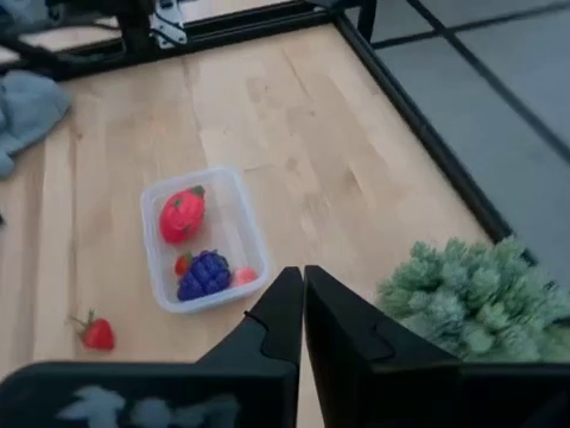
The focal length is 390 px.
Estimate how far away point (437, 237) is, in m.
0.461
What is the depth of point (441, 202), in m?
0.488
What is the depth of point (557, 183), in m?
1.521
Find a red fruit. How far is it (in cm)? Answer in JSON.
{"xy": [181, 214], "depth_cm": 45.0}
